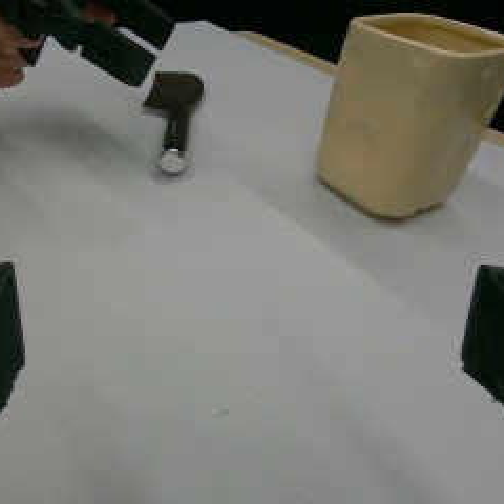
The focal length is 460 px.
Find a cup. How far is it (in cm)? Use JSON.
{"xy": [427, 68], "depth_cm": 24.0}
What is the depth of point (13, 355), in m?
0.082
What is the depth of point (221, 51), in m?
0.574
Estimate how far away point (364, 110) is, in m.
0.277
